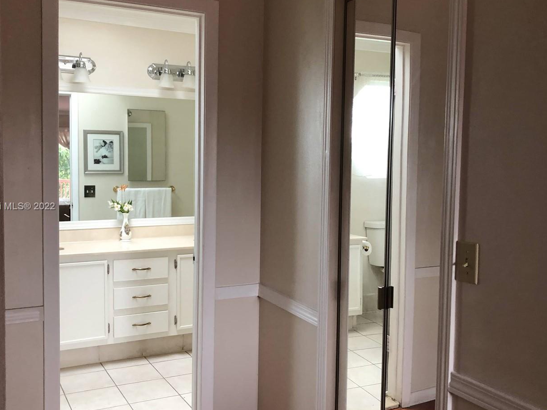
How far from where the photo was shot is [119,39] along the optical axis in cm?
406

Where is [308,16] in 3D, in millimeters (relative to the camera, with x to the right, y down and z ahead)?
(151, -816, 2358)

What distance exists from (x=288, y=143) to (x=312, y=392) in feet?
3.68

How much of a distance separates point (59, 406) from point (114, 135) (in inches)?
88.9

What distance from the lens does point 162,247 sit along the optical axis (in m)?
3.90

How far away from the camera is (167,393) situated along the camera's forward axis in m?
3.47

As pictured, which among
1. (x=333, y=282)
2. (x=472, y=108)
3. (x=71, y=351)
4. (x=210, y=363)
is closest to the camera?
(x=472, y=108)

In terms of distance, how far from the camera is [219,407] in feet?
9.02

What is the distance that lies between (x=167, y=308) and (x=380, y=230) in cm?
238

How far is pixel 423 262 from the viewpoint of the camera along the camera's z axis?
6.01 feet

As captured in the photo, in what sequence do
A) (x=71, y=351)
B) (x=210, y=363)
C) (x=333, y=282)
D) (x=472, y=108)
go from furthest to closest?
(x=71, y=351), (x=210, y=363), (x=333, y=282), (x=472, y=108)

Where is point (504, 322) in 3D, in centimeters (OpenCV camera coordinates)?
(61, 31, 142)

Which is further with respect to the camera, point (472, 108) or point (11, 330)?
point (11, 330)

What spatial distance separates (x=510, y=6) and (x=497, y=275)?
700mm

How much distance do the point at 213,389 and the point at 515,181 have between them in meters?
1.90

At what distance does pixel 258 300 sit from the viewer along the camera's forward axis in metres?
2.80

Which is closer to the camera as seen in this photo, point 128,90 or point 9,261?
point 9,261

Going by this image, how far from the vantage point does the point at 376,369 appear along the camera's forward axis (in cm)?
207

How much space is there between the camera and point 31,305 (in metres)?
2.30

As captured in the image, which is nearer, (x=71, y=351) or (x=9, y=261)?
(x=9, y=261)

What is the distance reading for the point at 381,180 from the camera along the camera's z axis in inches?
80.5

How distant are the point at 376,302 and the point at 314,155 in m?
0.67

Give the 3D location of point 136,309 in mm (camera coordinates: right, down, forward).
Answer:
(-988, 751, 3892)
